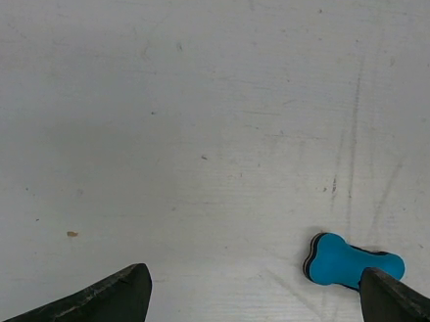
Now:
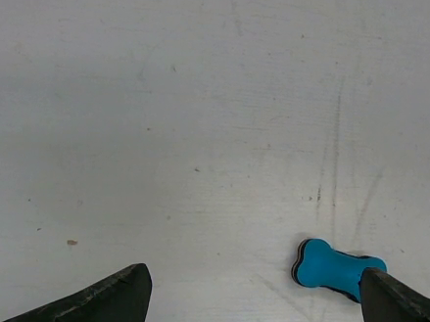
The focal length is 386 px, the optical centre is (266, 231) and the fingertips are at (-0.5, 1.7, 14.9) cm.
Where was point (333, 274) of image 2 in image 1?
[347, 271]
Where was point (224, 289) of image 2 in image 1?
[232, 284]
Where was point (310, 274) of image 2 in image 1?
[322, 270]
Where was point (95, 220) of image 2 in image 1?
[96, 211]
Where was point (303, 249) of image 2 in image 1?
[316, 243]
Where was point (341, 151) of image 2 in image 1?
[359, 138]
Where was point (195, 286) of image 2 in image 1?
[201, 281]
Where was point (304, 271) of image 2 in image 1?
[316, 267]
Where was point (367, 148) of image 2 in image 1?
[388, 135]
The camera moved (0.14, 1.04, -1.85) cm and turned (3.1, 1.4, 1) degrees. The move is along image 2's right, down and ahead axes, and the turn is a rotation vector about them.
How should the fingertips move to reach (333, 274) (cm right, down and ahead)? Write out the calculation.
Same point in image 1: (347, 271)
Lens distortion: small
Corrected for the turn = (347, 271) rotated by (-3.1, -1.4, -1) degrees = (339, 291)
Disparity in y = 291 − 274 = 17 px
Pixels from centre = 291 − 231 = 60 px
Depth = (focal length × move down − pixels from centre × move ahead) ÷ disparity = (386 × 1.04 − 60 × (-1.85)) ÷ 17 = (401.44 − (-111)) ÷ 17 = 512.44 ÷ 17 = 30.1 cm
Right of the camera = (x − centre x) × depth ÷ focal length = (333 − 266) × 30.1 ÷ 386 = 5.2 cm
Down from the camera = (y − centre y) × depth ÷ focal length = (274 − 231) × 30.1 ÷ 386 = 3.4 cm
Offset = (right, down, depth) − fingertips = (5.2, 3.4, 30.1) − (-0.5, 1.7, 14.9) = (5.7, 1.7, 15.2) cm
Between the fingers? no
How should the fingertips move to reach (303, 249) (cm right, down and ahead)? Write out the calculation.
Same point in image 1: (316, 243)
Lens distortion: small, but the shift is too small to rely on once the turn is undone
Depth ≈ 30.4 cm
Right of the camera = (x − centre x) × depth ÷ focal length = (303 − 266) × 30.4 ÷ 386 = 2.9 cm
Down from the camera = (y − centre y) × depth ÷ focal length = (249 − 231) × 30.4 ÷ 386 = 1.4 cm
Offset = (right, down, depth) − fingertips = (2.9, 1.4, 30.4) − (-0.5, 1.7, 14.9) = (3.4, -0.3, 15.5) cm
Between the fingers? no
